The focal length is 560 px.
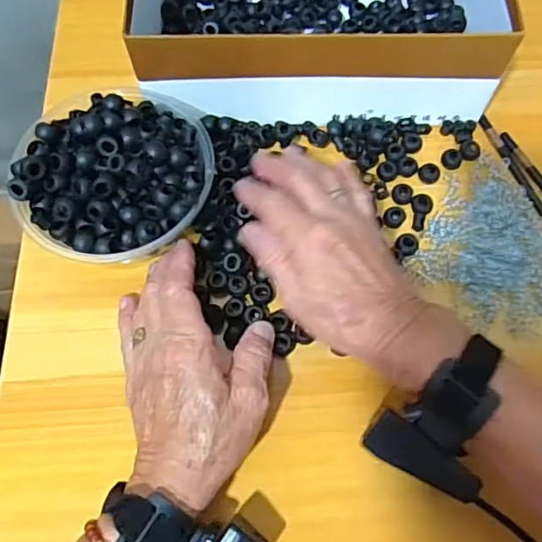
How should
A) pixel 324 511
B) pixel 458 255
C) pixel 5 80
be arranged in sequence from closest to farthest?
pixel 324 511 → pixel 458 255 → pixel 5 80

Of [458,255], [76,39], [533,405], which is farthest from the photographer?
[76,39]

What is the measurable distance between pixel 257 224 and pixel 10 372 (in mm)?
211

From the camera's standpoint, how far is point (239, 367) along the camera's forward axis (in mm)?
364

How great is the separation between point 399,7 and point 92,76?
301 mm

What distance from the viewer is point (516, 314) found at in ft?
1.38

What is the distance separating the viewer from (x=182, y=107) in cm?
45.7

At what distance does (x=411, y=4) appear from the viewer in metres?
0.52

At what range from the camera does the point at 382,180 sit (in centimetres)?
45.9

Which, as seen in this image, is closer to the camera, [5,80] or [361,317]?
[361,317]

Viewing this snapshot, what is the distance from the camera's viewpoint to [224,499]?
1.241ft

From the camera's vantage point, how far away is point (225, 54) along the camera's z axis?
422 millimetres

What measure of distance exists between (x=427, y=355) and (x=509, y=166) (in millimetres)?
222

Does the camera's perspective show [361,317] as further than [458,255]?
No

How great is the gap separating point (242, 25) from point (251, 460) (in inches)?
14.05

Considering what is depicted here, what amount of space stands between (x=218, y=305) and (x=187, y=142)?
12.6 cm

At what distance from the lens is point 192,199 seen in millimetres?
397

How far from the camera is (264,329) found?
1.277ft

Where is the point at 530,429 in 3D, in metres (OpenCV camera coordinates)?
(0.141, 0.086, 0.304)

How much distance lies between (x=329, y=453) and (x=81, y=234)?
0.23 m

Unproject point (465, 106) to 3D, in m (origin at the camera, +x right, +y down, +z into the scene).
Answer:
(0.168, -0.142, 0.463)

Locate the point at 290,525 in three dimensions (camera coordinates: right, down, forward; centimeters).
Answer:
(1.4, 16.4, 37.6)

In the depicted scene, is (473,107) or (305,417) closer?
(305,417)
